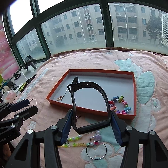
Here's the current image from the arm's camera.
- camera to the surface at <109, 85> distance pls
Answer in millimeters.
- The camera sees the surface at <109, 85> at a depth of 300 millimeters.
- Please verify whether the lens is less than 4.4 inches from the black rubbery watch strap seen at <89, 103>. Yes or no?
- no
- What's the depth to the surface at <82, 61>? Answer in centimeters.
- From the lens, the surface at <82, 61> is about 50.7 centimeters away.
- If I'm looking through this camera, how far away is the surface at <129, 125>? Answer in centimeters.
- The surface at <129, 125> has a depth from the camera of 17.6 centimeters.
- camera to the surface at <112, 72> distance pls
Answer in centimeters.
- Measured from the camera, the surface at <112, 72> is 32.6 centimeters away.
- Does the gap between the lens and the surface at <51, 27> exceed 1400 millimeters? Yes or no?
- no
